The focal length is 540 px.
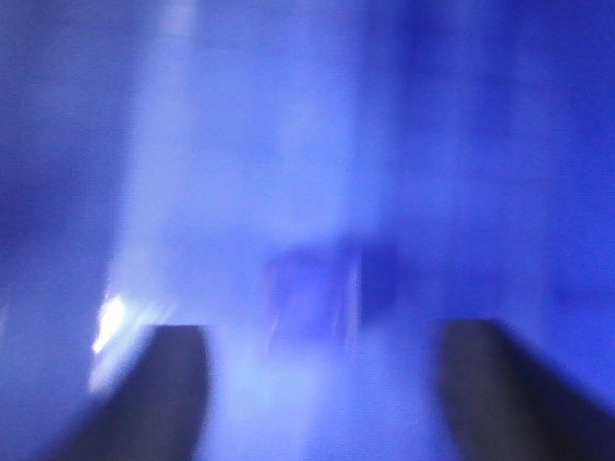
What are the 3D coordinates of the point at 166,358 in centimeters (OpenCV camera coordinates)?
(-2.5, 2.2, 9.6)

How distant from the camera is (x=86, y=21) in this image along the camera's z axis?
12.06 inches

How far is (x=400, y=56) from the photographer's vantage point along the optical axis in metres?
0.323

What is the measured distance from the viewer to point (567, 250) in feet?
0.989

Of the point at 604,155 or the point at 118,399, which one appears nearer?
the point at 118,399

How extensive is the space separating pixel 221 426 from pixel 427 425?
106 mm

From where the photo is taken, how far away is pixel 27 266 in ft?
0.940

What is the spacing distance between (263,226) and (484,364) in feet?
0.709

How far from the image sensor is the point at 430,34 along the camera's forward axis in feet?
1.073

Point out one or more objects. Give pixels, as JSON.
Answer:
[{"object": "blurred blue block", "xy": [314, 295]}]

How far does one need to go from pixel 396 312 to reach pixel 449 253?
51 millimetres

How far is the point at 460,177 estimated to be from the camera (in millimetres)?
317

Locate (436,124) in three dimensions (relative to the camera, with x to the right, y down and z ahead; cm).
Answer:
(7.8, -6.4, 32.0)

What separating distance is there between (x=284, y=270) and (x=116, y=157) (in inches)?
4.47

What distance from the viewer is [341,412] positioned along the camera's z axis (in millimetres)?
283

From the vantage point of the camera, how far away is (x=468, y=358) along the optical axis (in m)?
0.097

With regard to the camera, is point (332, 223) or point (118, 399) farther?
point (332, 223)
